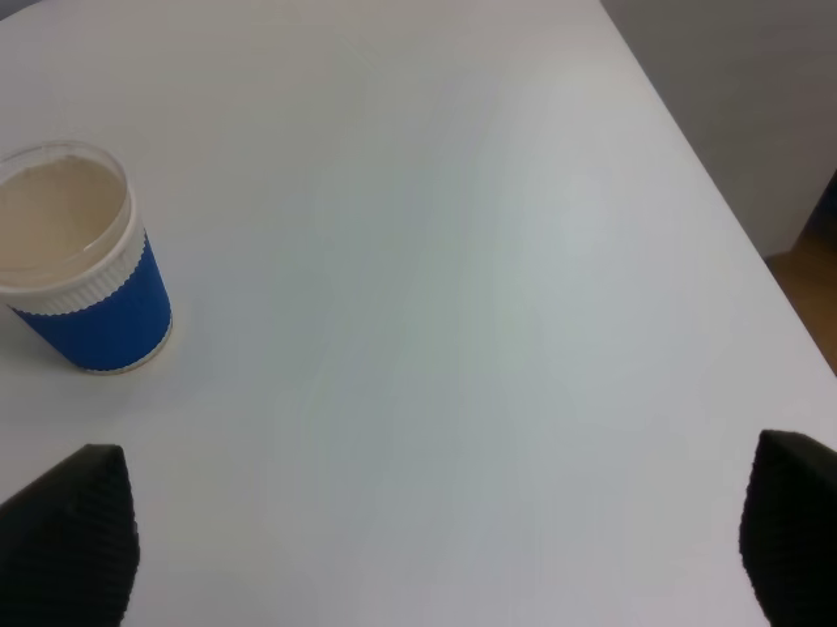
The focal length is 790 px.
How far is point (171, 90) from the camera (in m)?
0.546
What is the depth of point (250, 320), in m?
0.427
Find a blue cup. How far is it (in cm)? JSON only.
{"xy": [85, 280], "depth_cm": 33.7}
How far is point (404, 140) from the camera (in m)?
0.510
